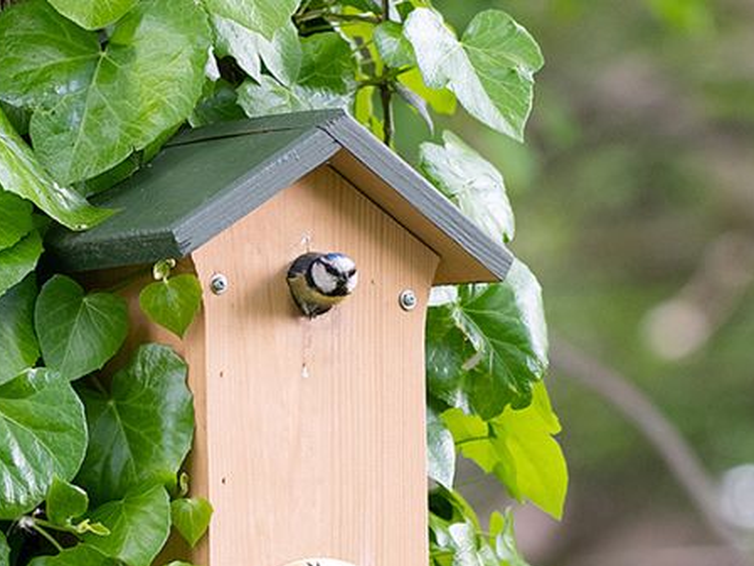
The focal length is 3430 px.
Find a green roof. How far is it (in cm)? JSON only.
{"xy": [254, 177], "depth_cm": 168.8}
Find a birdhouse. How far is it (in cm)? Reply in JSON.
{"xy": [297, 361], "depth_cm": 174.2}
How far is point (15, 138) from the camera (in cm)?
169.1
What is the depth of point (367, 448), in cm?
176.6
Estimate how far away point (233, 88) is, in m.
1.828
